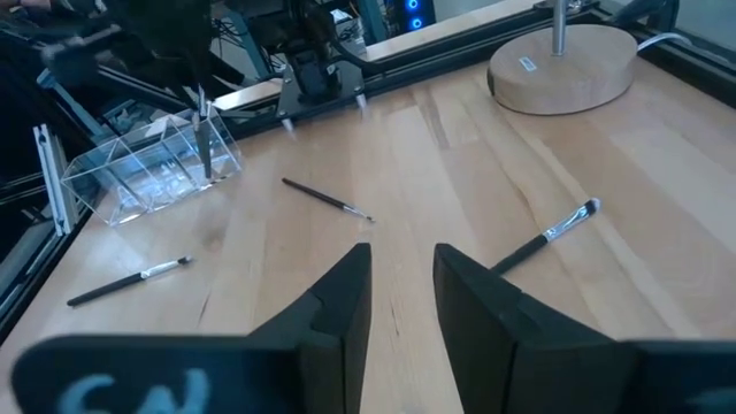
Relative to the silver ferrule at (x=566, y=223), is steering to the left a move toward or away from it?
Away from
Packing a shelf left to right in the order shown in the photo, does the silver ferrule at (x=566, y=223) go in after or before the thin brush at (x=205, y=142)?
After
